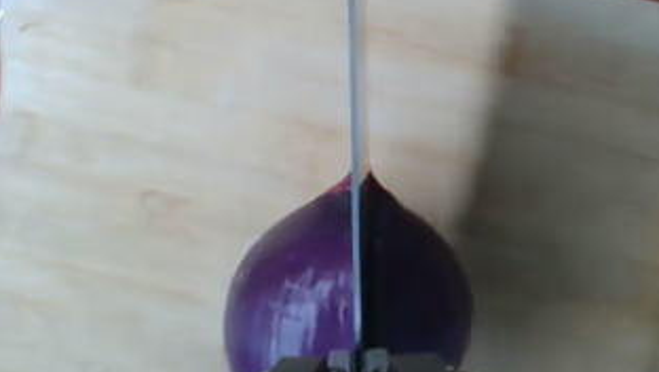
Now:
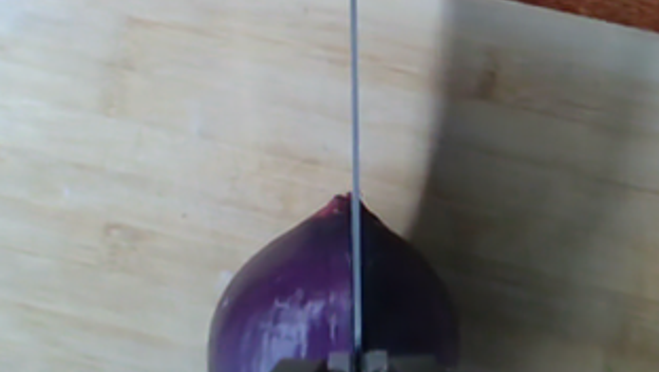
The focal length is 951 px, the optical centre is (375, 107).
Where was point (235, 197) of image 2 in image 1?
[263, 167]
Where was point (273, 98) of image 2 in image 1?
[298, 72]
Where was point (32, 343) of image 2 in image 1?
[78, 300]
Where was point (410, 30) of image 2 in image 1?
[433, 6]
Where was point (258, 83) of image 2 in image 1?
[283, 57]
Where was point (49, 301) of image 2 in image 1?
[92, 262]
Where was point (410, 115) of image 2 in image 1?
[432, 88]
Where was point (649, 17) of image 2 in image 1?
out of view
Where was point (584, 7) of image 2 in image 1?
out of view
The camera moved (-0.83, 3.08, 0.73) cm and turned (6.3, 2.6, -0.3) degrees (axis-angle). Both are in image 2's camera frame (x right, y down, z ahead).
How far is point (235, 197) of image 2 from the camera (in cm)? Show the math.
Same point in image 1: (263, 167)
Lens distortion: small
With the camera's turn undone = (263, 167) rotated by (-6.3, -2.6, 0.3) degrees = (217, 273)
Shift in y = 273 - 197 = 76 px
Pixels from centre = 273 - 107 = 166 px
Depth = (focal length × move down - pixels from centre × move ahead) / shift = (951 × 3.08 - 166 × 0.73) / 76 = (2929.08 - 121.18) / 76 = 2807.9 / 76 = 36.9 cm
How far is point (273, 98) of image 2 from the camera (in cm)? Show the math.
Same point in image 1: (298, 72)
Lens distortion: small
With the camera's turn undone = (298, 72) rotated by (-6.3, -2.6, 0.3) degrees = (254, 176)
Shift in y = 176 - 98 = 78 px
Pixels from centre = 176 - 107 = 69 px
Depth = (focal length × move down - pixels from centre × move ahead) / shift = (951 × 3.08 - 69 × 0.73) / 78 = (2929.08 - 50.37) / 78 = 2878.71 / 78 = 36.9 cm
